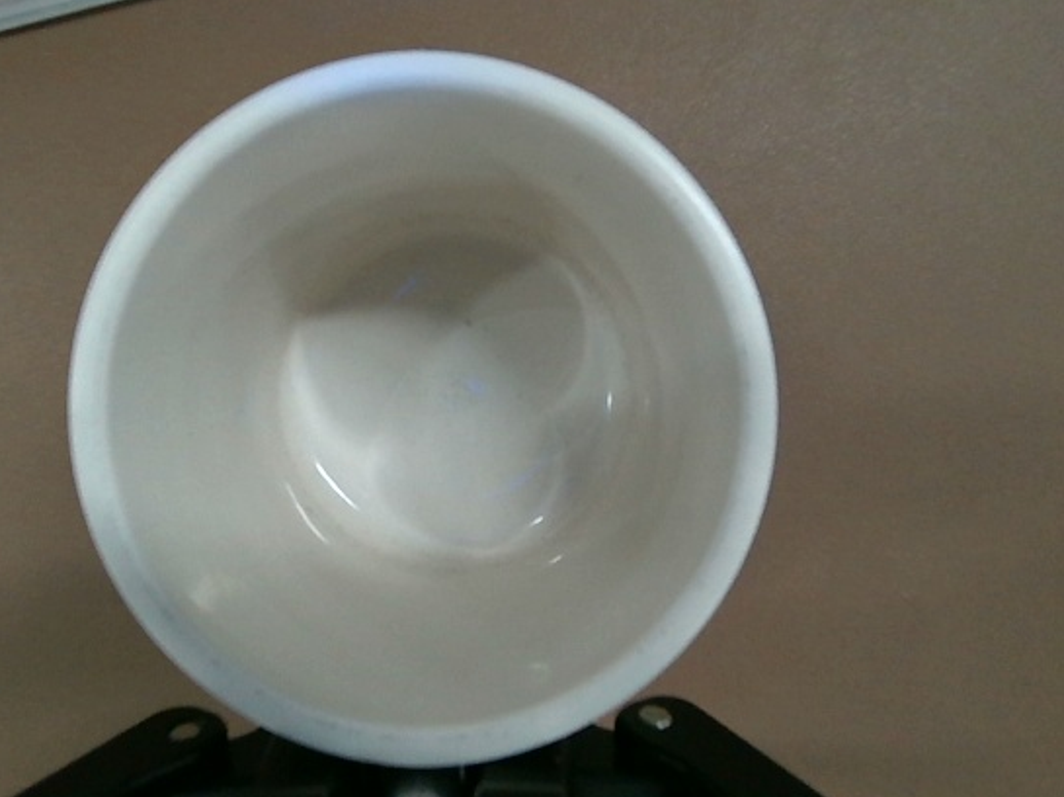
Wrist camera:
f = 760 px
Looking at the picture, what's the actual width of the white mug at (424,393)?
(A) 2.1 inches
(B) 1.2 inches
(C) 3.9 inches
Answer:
C
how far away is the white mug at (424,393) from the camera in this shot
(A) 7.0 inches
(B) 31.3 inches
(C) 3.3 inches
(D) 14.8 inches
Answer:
A
